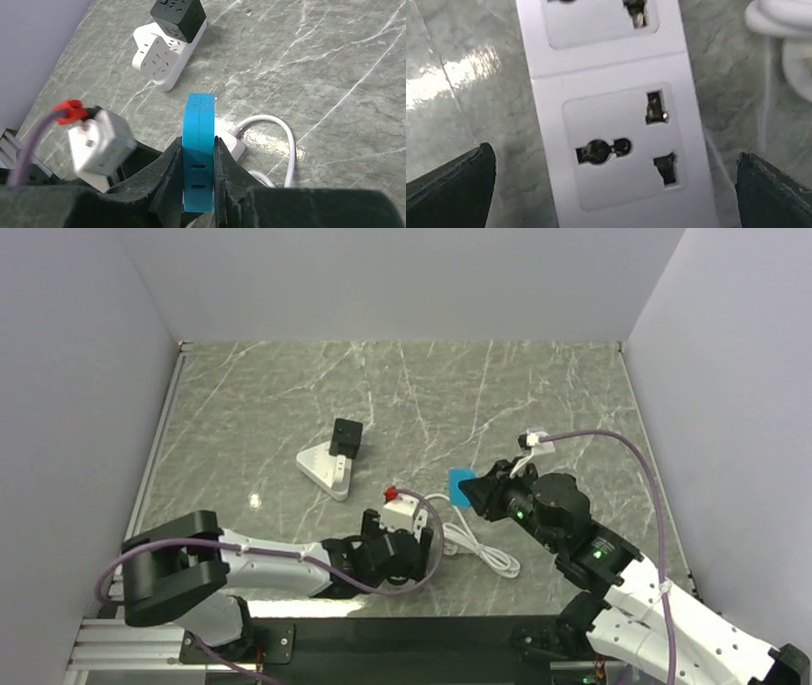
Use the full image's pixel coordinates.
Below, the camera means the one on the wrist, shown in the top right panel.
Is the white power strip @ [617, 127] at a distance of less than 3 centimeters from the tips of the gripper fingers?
Yes
